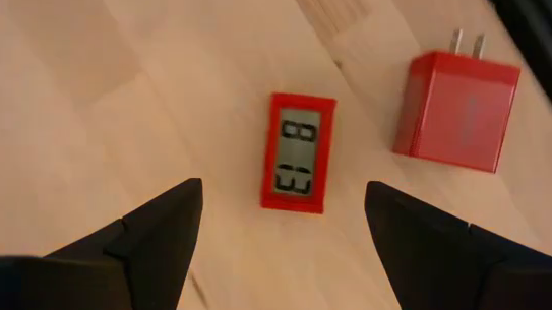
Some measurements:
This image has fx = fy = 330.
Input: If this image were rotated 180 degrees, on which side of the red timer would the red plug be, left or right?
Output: left
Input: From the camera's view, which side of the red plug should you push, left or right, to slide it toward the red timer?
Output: right
